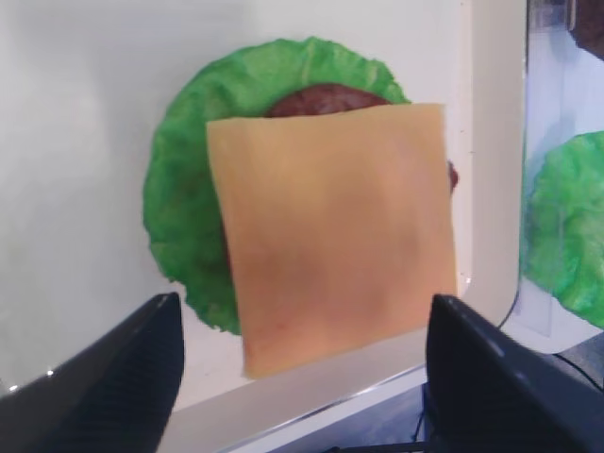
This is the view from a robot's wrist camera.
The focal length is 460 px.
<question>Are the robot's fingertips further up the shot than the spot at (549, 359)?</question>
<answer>Yes.</answer>
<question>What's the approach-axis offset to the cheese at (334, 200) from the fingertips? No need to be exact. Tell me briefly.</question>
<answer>Estimated 45 mm.</answer>
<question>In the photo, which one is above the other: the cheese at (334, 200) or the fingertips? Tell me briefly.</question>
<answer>The cheese at (334, 200) appears above the fingertips in the photo.</answer>
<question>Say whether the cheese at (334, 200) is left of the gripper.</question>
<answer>no</answer>
